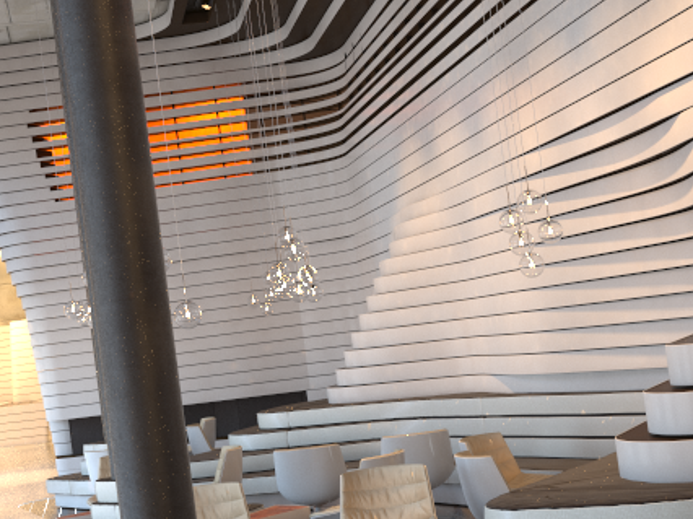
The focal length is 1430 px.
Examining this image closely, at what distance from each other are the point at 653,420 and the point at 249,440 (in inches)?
353

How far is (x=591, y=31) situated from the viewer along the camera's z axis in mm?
9853

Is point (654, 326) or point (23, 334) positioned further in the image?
point (23, 334)

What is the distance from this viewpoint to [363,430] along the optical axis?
1408 centimetres

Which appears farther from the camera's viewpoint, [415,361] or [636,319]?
[415,361]

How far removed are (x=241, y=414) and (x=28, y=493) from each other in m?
3.14

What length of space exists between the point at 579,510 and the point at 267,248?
1438 cm

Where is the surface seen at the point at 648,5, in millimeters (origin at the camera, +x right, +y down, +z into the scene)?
(1835, -1545, 8885)

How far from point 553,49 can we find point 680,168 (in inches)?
74.7

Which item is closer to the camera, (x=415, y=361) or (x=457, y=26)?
(x=457, y=26)

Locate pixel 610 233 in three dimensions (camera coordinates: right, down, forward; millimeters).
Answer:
(1950, -190, 10729)

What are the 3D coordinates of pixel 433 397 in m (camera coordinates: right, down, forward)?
(0.82, 1.32, 13.67)

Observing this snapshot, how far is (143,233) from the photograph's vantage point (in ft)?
23.0

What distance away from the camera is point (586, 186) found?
10.8 meters

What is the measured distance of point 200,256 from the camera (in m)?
19.6

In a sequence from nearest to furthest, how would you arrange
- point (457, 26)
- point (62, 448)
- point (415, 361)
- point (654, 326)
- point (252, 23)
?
point (654, 326)
point (457, 26)
point (415, 361)
point (252, 23)
point (62, 448)

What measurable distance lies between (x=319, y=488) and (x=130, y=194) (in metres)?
5.12

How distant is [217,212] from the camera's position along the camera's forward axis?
19.6m

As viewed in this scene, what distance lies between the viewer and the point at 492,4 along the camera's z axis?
1195 centimetres

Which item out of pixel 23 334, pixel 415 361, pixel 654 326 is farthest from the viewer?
pixel 23 334

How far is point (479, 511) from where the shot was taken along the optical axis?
9281mm

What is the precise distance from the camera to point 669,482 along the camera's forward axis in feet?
18.7

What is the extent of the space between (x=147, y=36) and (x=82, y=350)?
14.5ft
